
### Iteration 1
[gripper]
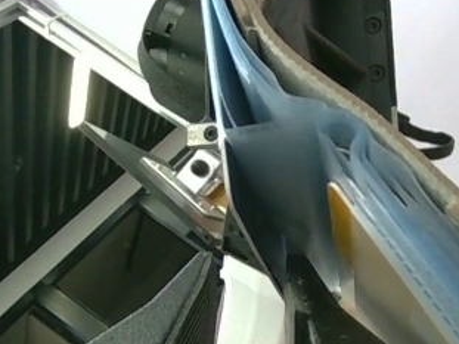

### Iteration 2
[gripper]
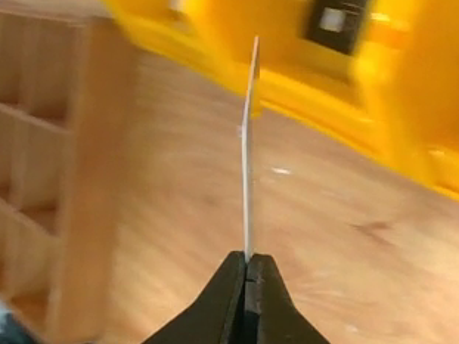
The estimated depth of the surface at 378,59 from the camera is 23 centimeters.
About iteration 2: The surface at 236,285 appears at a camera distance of 12 centimeters.
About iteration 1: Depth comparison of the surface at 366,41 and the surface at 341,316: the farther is the surface at 366,41.
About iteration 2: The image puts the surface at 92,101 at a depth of 48 centimeters.
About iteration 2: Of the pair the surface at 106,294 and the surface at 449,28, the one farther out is the surface at 106,294.
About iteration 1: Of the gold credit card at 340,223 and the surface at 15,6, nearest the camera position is the gold credit card at 340,223.
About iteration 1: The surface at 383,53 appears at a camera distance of 23 centimeters.
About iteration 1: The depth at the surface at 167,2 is 33 centimeters.
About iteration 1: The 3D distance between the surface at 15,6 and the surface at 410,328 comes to 86 centimeters.
